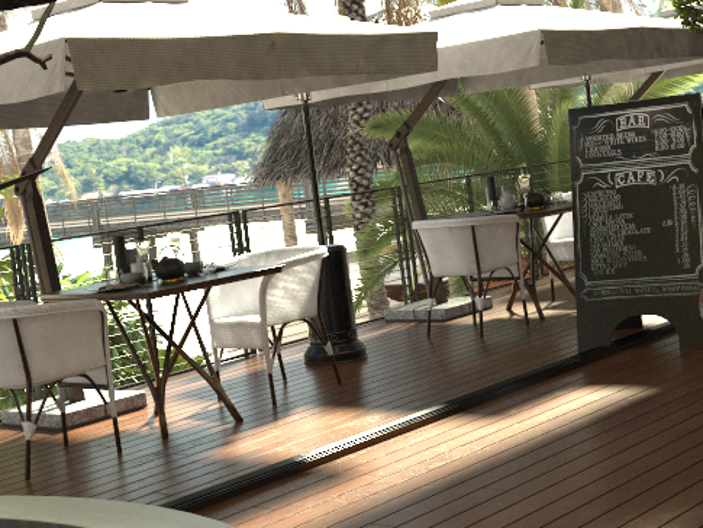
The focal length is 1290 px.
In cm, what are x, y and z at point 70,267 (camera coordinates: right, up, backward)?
(-1318, -17, -5997)

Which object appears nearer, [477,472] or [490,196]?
[477,472]

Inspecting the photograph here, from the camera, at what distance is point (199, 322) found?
28987 mm

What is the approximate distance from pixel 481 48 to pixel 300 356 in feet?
7.71

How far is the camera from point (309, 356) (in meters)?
8.11

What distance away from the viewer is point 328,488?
16.7 feet

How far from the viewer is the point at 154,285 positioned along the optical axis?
6.42 m

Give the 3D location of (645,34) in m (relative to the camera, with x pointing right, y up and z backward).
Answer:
(1.91, 1.49, -8.34)

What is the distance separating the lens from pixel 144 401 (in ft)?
23.9

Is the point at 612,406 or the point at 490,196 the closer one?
the point at 612,406

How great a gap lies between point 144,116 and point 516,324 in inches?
113

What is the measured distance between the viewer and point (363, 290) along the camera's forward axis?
52.2 feet

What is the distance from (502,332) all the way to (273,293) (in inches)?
83.7

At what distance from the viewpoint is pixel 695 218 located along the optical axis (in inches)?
285

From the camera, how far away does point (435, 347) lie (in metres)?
8.23

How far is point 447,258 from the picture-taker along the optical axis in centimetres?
849

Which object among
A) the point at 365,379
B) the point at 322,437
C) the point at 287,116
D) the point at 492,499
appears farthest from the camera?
the point at 287,116

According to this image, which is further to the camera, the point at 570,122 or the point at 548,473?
the point at 570,122

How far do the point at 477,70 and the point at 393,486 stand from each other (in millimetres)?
3486

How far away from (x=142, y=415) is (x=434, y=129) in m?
9.49

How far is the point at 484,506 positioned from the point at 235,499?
1.04 meters

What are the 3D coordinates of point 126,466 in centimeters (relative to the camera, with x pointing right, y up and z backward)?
(-102, -91, -587)

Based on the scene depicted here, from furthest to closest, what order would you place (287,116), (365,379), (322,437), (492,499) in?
1. (287,116)
2. (365,379)
3. (322,437)
4. (492,499)
